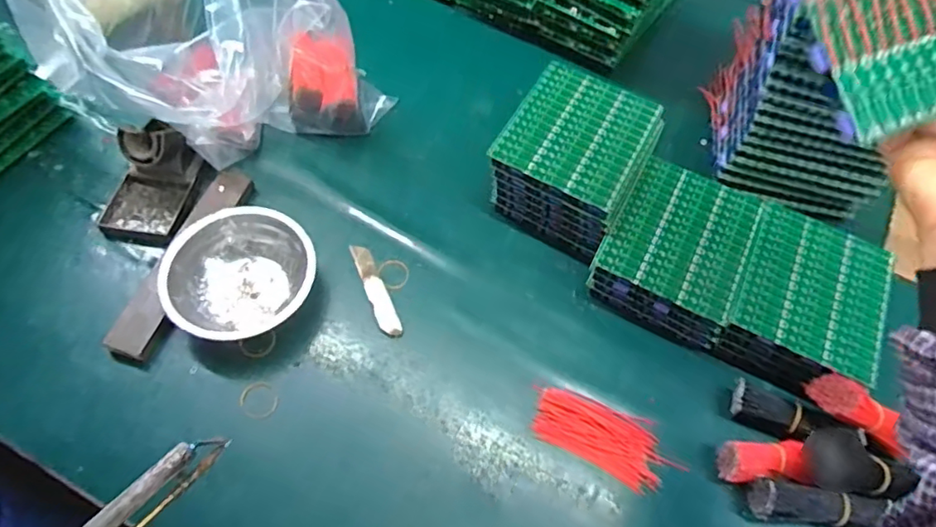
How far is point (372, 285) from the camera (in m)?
0.53
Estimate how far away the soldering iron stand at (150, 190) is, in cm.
53.5
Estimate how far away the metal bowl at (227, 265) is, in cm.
50.7
